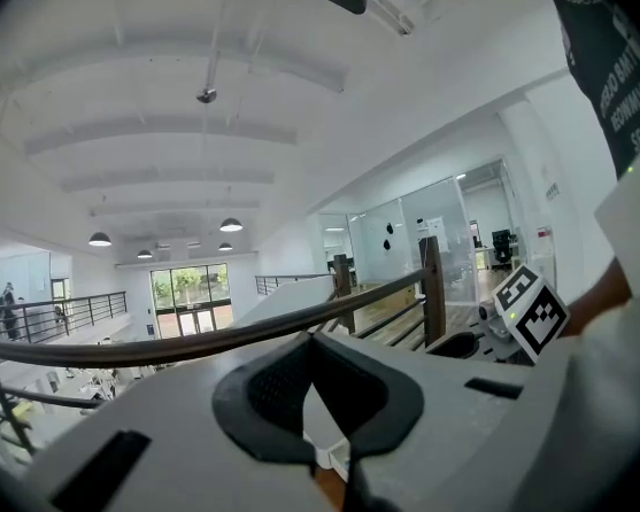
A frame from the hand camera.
true distance point (247,186) to point (201,170) ... 1.4m
depth reading for point (379,258) ... 4.6m
point (161,354) depth ... 0.4m
point (260,194) depth (from camera) ... 5.3m
